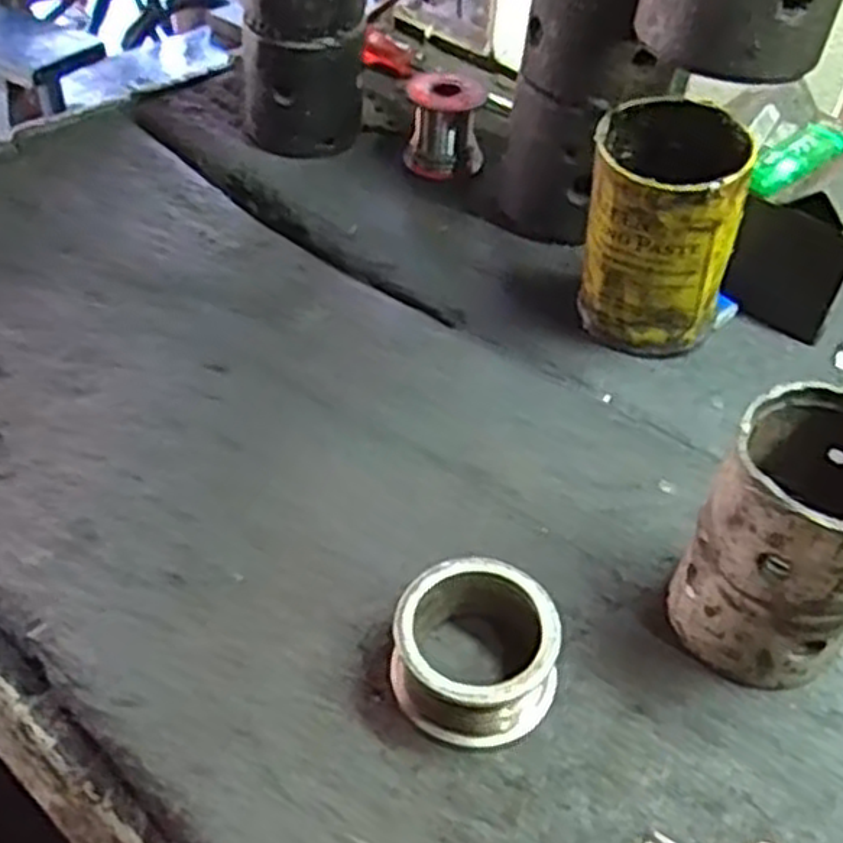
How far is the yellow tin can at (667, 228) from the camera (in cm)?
49.4
